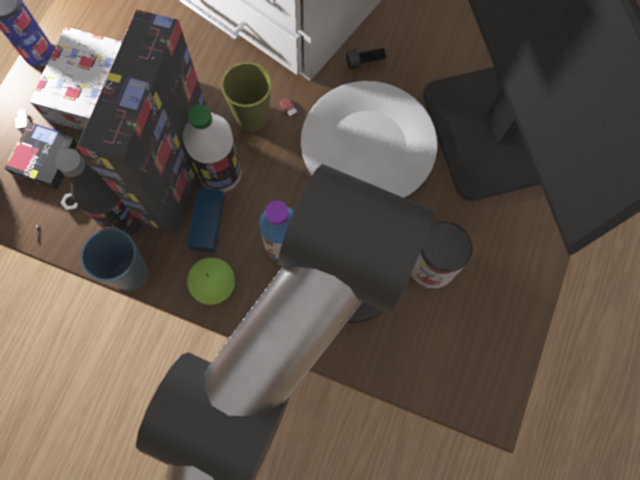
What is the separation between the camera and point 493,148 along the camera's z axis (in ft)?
3.31

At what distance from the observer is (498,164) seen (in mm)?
1001

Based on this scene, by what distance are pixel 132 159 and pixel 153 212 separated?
167 millimetres

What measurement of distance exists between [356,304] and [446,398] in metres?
0.42

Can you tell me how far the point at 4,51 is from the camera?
5.917 feet

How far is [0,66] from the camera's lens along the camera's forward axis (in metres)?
1.79

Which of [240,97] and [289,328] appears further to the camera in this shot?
[240,97]

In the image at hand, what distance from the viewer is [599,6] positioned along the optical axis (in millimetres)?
649

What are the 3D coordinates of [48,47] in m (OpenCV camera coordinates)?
(-0.451, -0.320, 1.031)

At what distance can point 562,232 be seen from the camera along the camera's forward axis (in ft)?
2.80

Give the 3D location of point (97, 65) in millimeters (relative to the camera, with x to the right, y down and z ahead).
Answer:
(-352, -276, 983)

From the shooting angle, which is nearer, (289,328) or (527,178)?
(289,328)

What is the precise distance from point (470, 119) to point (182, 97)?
0.47 metres

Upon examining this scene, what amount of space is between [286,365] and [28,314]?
1.26m

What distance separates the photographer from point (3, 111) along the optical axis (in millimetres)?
1025

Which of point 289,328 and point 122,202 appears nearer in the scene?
point 289,328

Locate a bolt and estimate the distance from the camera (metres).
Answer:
(363, 57), 1.039 metres

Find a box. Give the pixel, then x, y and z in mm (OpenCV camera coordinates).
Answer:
[146, 121], at (-206, -140, 736)

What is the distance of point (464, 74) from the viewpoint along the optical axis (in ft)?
3.44
